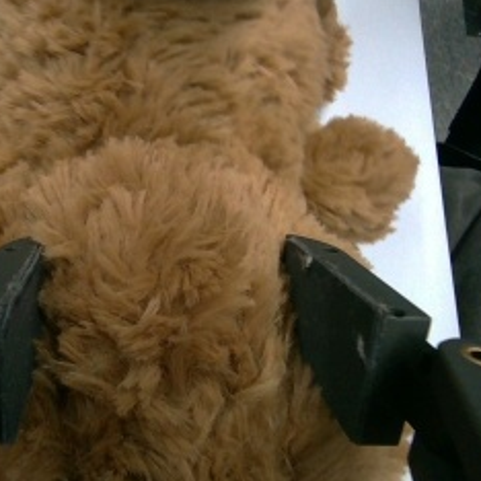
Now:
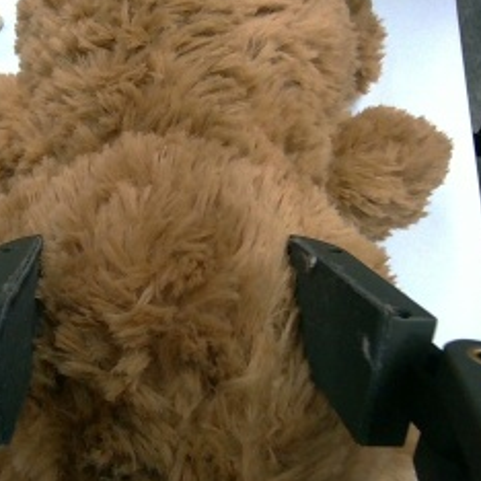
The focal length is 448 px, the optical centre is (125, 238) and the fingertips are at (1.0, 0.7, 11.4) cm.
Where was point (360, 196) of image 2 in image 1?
[317, 205]
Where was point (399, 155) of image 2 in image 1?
[363, 166]
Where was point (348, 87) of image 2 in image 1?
[318, 98]
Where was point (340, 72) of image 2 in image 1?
[314, 85]
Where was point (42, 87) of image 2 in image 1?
[7, 90]
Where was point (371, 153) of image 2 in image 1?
[333, 162]
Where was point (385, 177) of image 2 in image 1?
[345, 187]
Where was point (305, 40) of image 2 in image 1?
[282, 51]
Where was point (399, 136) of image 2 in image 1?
[364, 148]
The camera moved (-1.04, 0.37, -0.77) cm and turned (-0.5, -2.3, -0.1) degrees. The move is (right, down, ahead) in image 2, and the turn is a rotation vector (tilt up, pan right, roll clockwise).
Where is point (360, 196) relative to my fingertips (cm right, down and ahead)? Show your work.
Same point in image 1: (317, 205)
Lens distortion: small
Corrected for the turn = (317, 205) rotated by (0.5, 2.3, 0.1) degrees = (339, 201)
Shift in x = 339 − 360 = -21 px
Pixels from centre = 339 − 125 = 214 px
Depth = (focal length × move right − pixels from centre × move ahead) ÷ shift = (448 × (-1.04) − 214 × (-0.77)) ÷ (-21) = (-465.92 − (-164.78)) ÷ (-21) = -301.14 ÷ (-21) = 14.3 cm
Right of the camera = (x − centre x) × depth ÷ focal length = (360 − 125) × 14.3 ÷ 448 = 7.5 cm
Down from the camera = (y − centre y) × depth ÷ focal length = (196 − 238) × 14.3 ÷ 448 = -1.3 cm
Offset = (right, down, depth) − fingertips = (7.5, -1.3, 14.3) − (1.0, 0.7, 11.4) = (6.5, -2.0, 2.9) cm
Between the fingers? no
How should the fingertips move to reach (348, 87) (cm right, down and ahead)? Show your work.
Same point in image 1: (318, 98)
Lens distortion: small
Corrected for the turn = (318, 98) rotated by (0.5, 2.3, 0.1) degrees = (341, 91)
Shift in x = 341 − 348 = -7 px, too small to triangulate
Estimated depth ≈ 15.4 cm
Right of the camera = (x − centre x) × depth ÷ focal length = (348 − 125) × 15.4 ÷ 448 = 7.7 cm
Down from the camera = (y − centre y) × depth ÷ focal length = (87 − 238) × 15.4 ÷ 448 = -5.2 cm
Offset = (right, down, depth) − fingertips = (7.7, -5.2, 15.4) − (1.0, 0.7, 11.4) = (6.7, -5.9, 4.0) cm
Between the fingers? no
